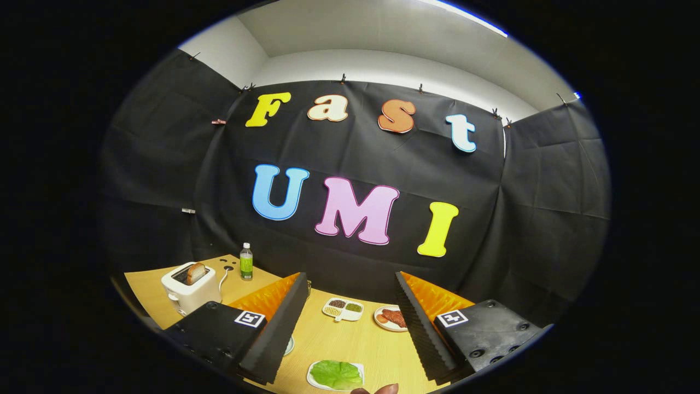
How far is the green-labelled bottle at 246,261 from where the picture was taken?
It's 651 mm away.
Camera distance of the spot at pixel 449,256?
The camera is 763 mm from the spot at pixel 449,256.
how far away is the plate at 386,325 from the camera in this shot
It's about 508 mm away.
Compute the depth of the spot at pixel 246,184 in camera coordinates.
879 mm or so.
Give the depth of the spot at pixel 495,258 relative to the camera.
Somewhere near 710 mm.
